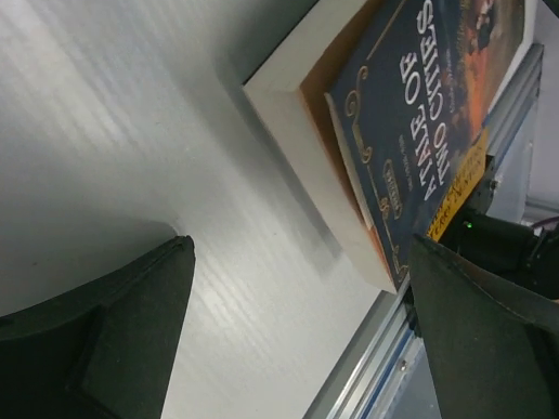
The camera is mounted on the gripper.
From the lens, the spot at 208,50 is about 0.138m away.
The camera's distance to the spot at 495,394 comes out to 0.081m.
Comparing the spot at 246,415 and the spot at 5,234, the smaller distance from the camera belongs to the spot at 5,234.
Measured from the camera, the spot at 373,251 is 0.190m away.
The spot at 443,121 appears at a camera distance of 0.205m.
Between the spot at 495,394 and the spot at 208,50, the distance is 0.124m.
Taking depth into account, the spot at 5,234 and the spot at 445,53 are 0.179m apart.
